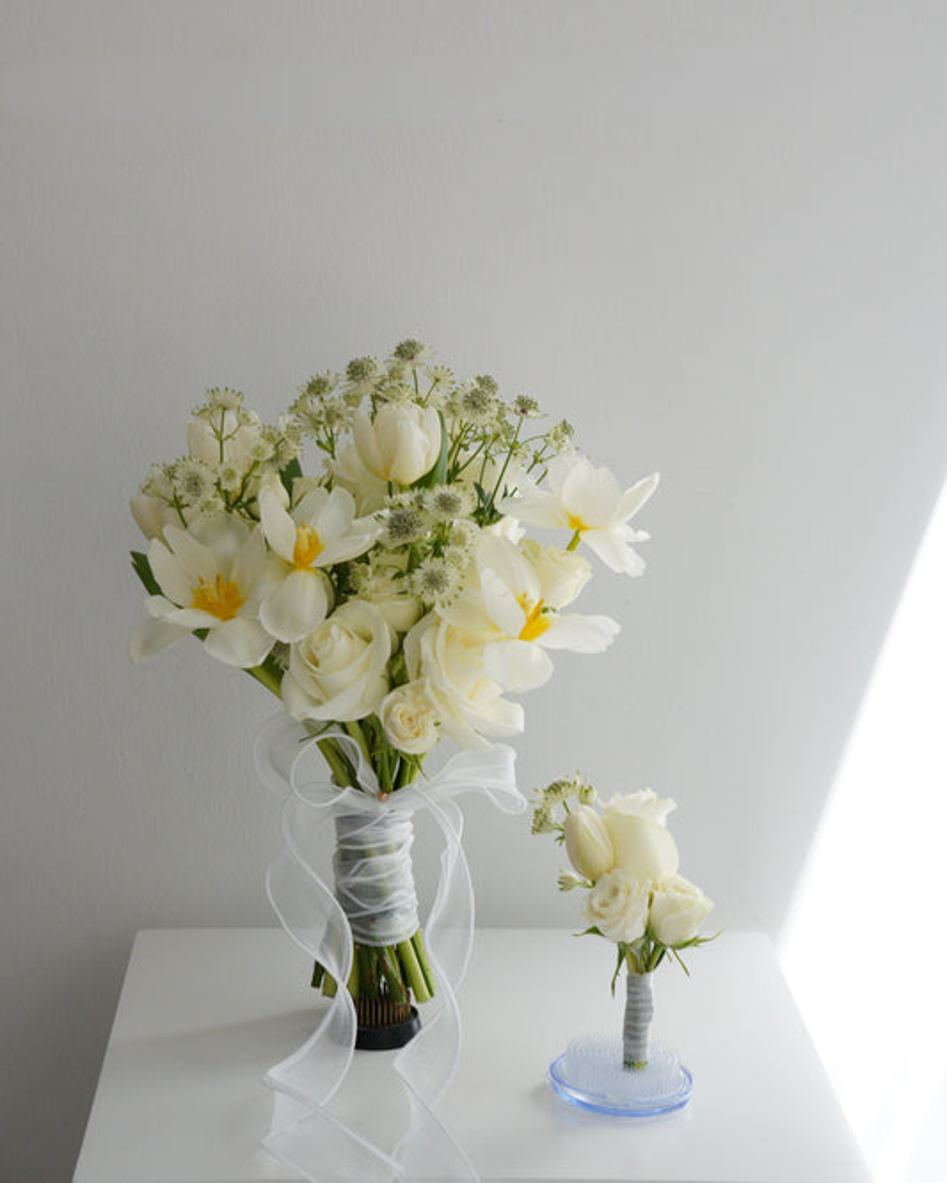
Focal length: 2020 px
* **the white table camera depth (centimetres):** 108
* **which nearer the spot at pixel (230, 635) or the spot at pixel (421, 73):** spot at pixel (230, 635)
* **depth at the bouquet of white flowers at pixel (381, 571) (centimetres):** 101
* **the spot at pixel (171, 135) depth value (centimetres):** 118
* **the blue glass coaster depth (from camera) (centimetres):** 105
